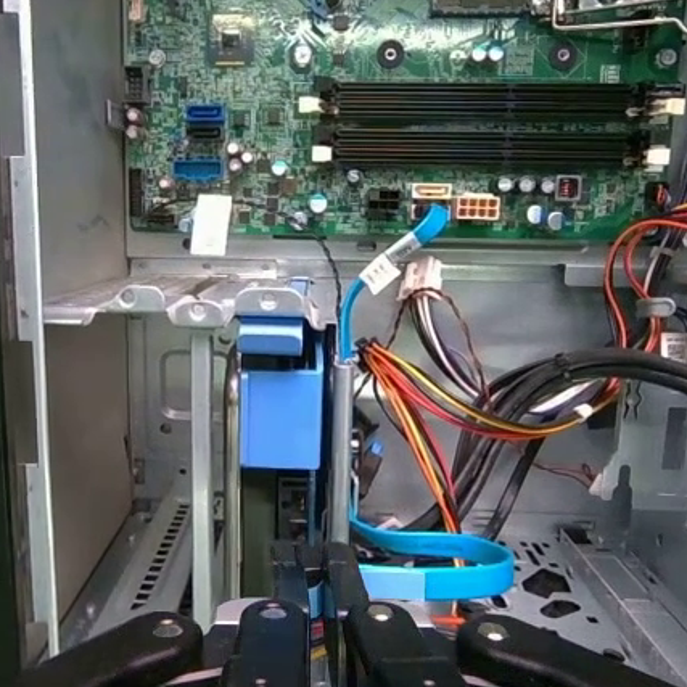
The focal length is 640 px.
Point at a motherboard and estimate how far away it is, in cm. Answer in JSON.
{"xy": [345, 81], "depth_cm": 28.3}
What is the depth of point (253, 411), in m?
0.165
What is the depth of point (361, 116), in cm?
28.0
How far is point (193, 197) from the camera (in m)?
0.293
